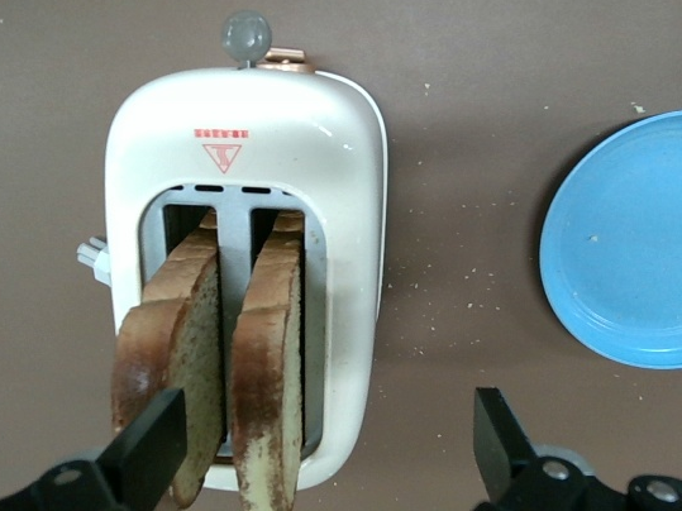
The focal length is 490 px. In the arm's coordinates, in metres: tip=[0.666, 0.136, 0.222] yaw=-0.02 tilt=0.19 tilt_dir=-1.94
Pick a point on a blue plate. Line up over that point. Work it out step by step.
Blue plate: pixel (652, 238)
Spot straight below the gripper: (350, 306)
Gap right in the picture ≈ 0.215 m
Gap up in the picture ≈ -0.018 m (measured parallel to the ground, though from here the point appears above the landing spot)
Picture right, in the arm's axes = (cos(yaw), sin(yaw)) = (cos(-0.02), sin(-0.02)) = (1.000, -0.020)
Picture up, in the arm's axes = (-sin(yaw), cos(yaw)) = (0.020, 1.000)
Move = gap right * picture right + gap up * picture up = 0.215 * (1.000, -0.020) + (-0.018) * (0.020, 1.000) = (0.215, -0.022) m
Goal = tip + move = (0.666, 0.136) + (0.215, -0.022) = (0.881, 0.114) m
Distance to move = sqrt(0.215^2 + (-0.022)^2) = 0.216 m
Lined up already (within 0.02 m)? 0.216 >= 0.02, so no
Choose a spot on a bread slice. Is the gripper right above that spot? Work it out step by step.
Bread slice: pixel (266, 356)
Spot straight below the gripper: (350, 306)
Gap right in the picture ≈ -0.024 m
Gap up in the picture ≈ 0.010 m (measured parallel to the ground, though from here the point appears below the landing spot)
Picture right, in the arm's axes = (cos(yaw), sin(yaw)) = (cos(-0.02), sin(-0.02)) = (1.000, -0.020)
Picture up, in the arm's axes = (-sin(yaw), cos(yaw)) = (0.020, 1.000)
Move = gap right * picture right + gap up * picture up = -0.024 * (1.000, -0.020) + 0.010 * (0.020, 1.000) = (-0.024, 0.010) m
Goal = tip + move = (0.666, 0.136) + (-0.024, 0.010) = (0.642, 0.146) m
Distance to move = sqrt((-0.024)^2 + 0.010^2) = 0.026 m
Lined up (within 0.02 m)? 0.026 >= 0.02, so no
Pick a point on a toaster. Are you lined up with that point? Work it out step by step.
Toaster: pixel (254, 138)
Spot straight below the gripper: (350, 306)
Gap right in the picture ≈ -0.040 m
Gap up in the picture ≈ 0.079 m
Picture right, in the arm's axes = (cos(yaw), sin(yaw)) = (cos(-0.02), sin(-0.02)) = (1.000, -0.020)
Picture up, in the arm's axes = (-sin(yaw), cos(yaw)) = (0.020, 1.000)
Move = gap right * picture right + gap up * picture up = -0.040 * (1.000, -0.020) + 0.079 * (0.020, 1.000) = (-0.038, 0.080) m
Goal = tip + move = (0.666, 0.136) + (-0.038, 0.080) = (0.628, 0.216) m
Distance to move = sqrt((-0.038)^2 + 0.080^2) = 0.089 m
Lined up (within 0.02 m)? 0.089 >= 0.02, so no
